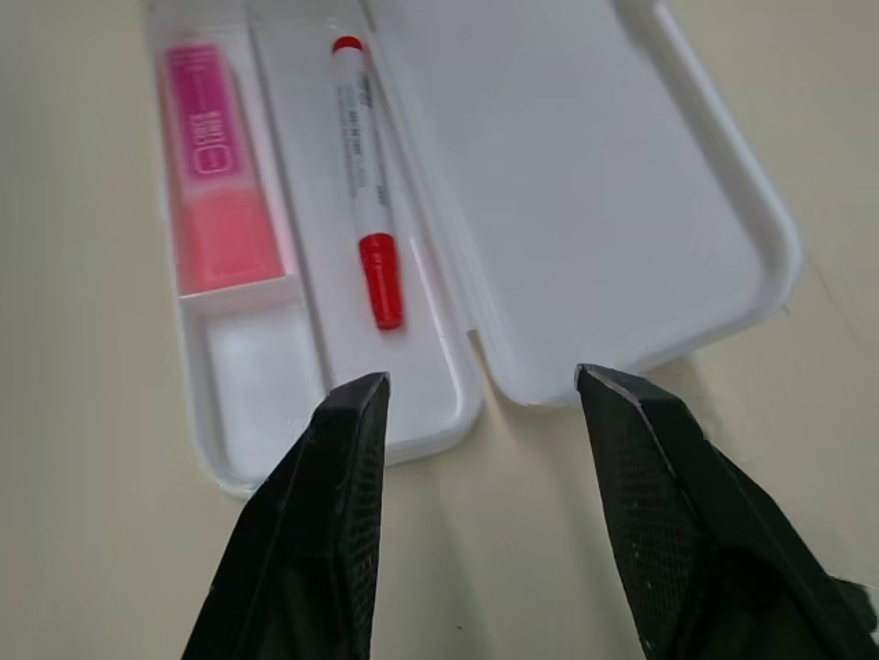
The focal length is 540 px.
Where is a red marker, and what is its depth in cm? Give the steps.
Location: (364, 165)
Endpoints: (349, 185), (385, 180)
Span in the image = sqrt((385 - 349)^2 + (185 - 180)^2) = 36 px
True span: about 1.4 cm
Distance = focal length * true span / span in the image = 540 * 1.4 / 36 = 21.0 cm
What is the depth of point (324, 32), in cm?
23.2
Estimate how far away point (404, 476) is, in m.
0.171
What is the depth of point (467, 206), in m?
0.194
